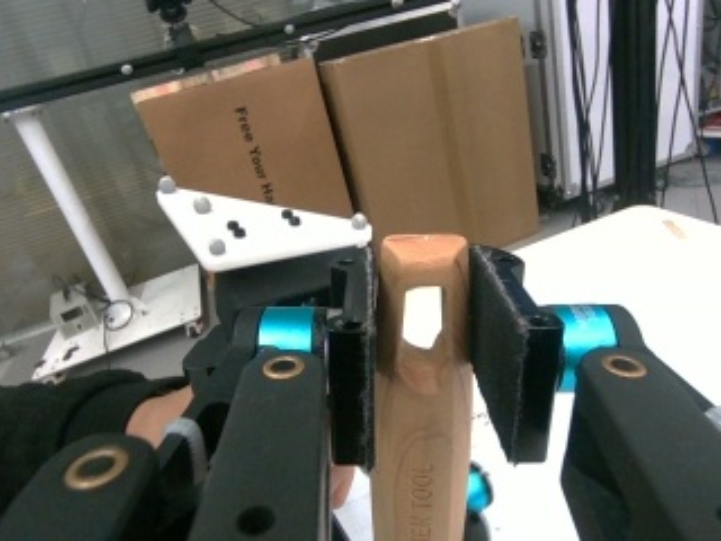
Is the grey three-cornered plate near (257, 233) further away from the camera than the surface at (656, 400)? Yes or no?
Answer:
yes
please estimate depth for the surface at (584, 499)
Use centimeters. Digits only.
Answer:
6.7
Who's closer to the camera, the surface at (690, 188) or the surface at (454, 161)?
Answer:
surface at (454, 161)
Is the surface at (185, 472) nearer than 4 cm to the camera or not? Yes or no?
Answer:
no
Which is more close to camera, the surface at (701, 109) or the surface at (352, 183)?
Answer:
surface at (352, 183)
